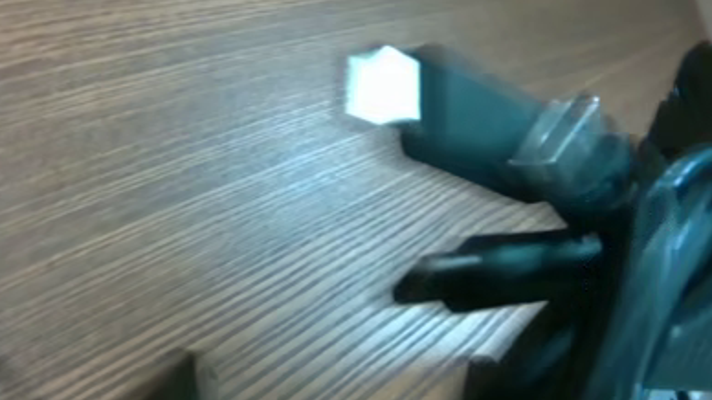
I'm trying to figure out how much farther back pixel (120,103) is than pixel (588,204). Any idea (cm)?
15.9 cm

